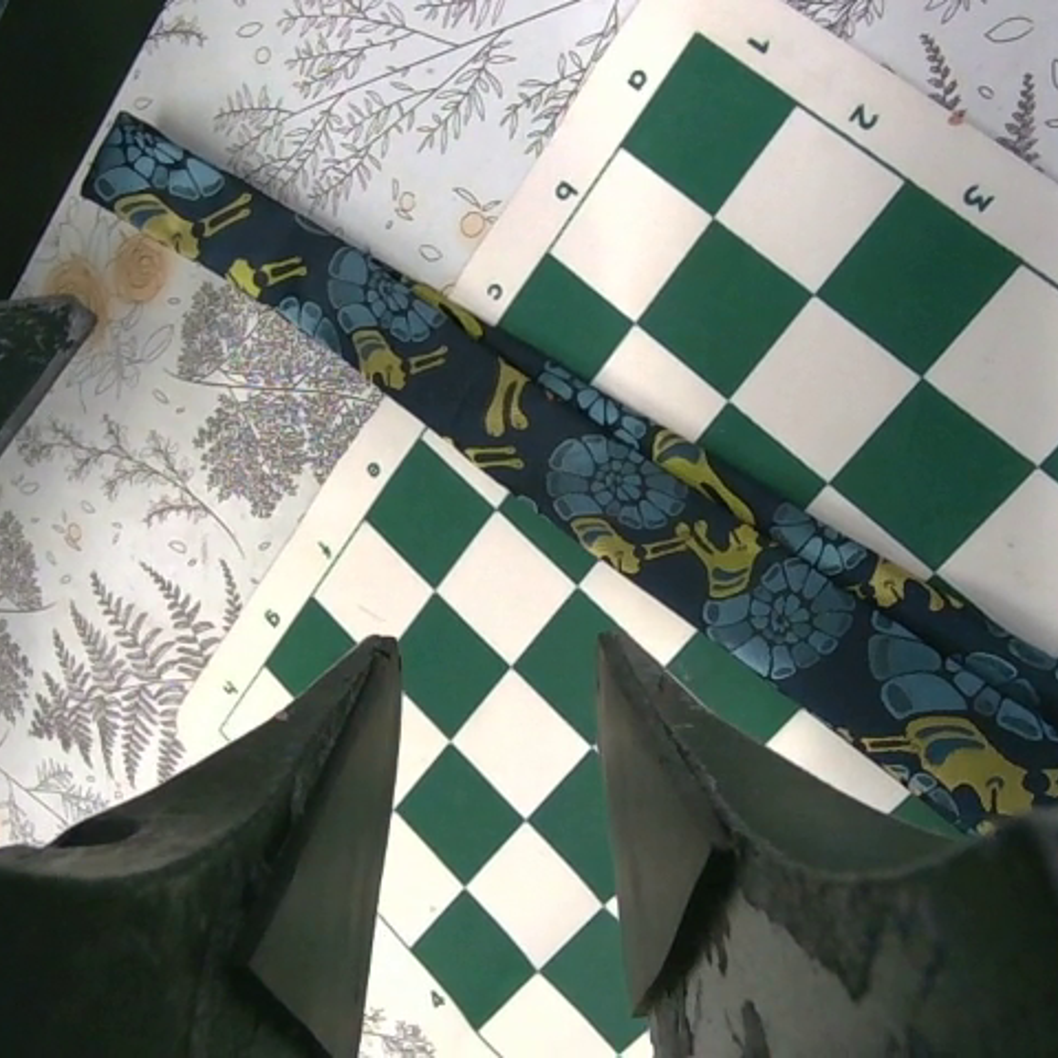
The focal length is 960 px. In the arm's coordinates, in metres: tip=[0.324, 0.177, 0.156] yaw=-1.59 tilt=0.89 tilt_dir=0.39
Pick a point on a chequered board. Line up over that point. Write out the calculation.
Chequered board: at (785, 258)
Going straight down, the gripper lands at: (714, 565)
Gap right in the picture ≈ 0.017 m
Gap up in the picture ≈ 0.086 m
Picture right, in the arm's axes = (cos(yaw), sin(yaw)) = (cos(-1.59), sin(-1.59)) = (-0.019, -1.000)
Picture up, in the arm's axes = (-sin(yaw), cos(yaw)) = (1.000, -0.019)
Move = gap right * picture right + gap up * picture up = 0.017 * (-0.019, -1.000) + 0.086 * (1.000, -0.019) = (0.086, -0.019) m
Target = tip + move = (0.324, 0.177) + (0.086, -0.019) = (0.410, 0.158) m
Length of the move = sqrt(0.086^2 + (-0.019)^2) = 0.088 m
Lined up before the move (within 0.02 m)? 0.088 >= 0.02, so no
